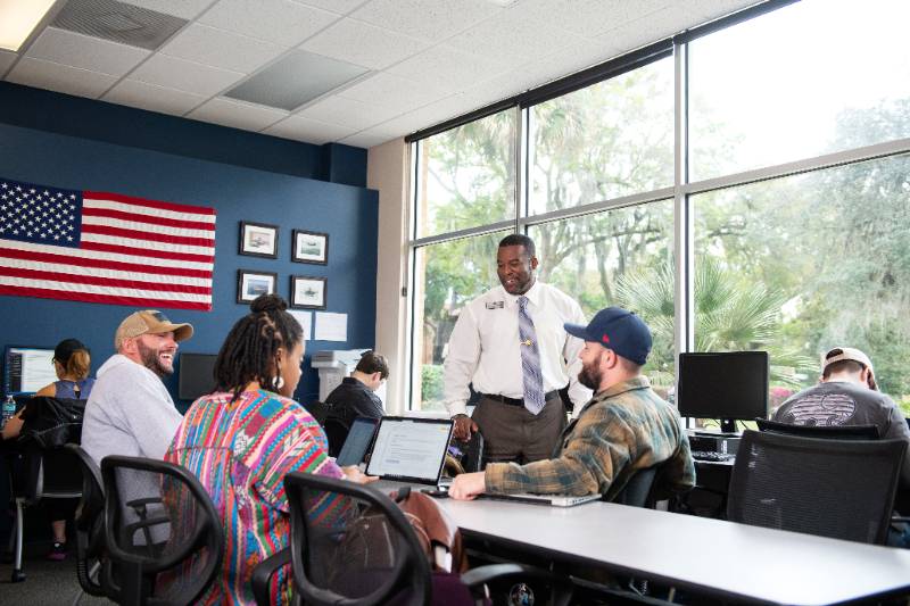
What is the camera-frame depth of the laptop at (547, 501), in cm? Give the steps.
Edges: (479, 498), (599, 500)
Physical size across the view ≈ 31.7 cm
Apparent size = √((599 - 479)² + (500 - 498)²) = 120 px
Focal length ≈ 890 px
Depth = focal length × physical size / apparent size = 890 × 31.7 / 120 = 235.1 cm
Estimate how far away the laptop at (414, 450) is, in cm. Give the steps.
Edges: (369, 453), (447, 453)
Physical size across the view ≈ 26.3 cm
Apparent size = 447 - 369 = 78 px
Depth = focal length × physical size / apparent size = 890 × 26.3 / 78 = 300.1 cm
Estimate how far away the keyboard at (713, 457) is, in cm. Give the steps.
Edges: (692, 455), (734, 458)
Physical size across the view ≈ 20.6 cm
Apparent size = √((734 - 692)² + (458 - 455)²) = 42 px
Depth = focal length × physical size / apparent size = 890 × 20.6 / 42 = 436.5 cm
